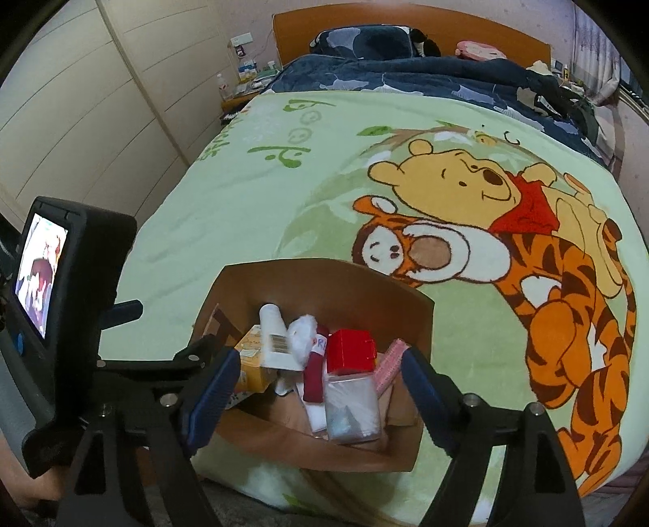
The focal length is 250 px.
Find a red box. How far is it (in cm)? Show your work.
Position in the image: (350, 348)
Edge pixels: (326, 352), (376, 352)
Apparent span = 376 − 326 = 50 px
True span ≈ 6.0 cm
Distance = focal length × true span / apparent span = 250 × 6.0 / 50 = 30.0 cm
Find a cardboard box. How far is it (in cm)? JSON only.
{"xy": [341, 293], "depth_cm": 26.8}
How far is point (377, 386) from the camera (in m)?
0.268
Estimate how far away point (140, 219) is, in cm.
101.0
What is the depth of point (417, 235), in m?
0.404
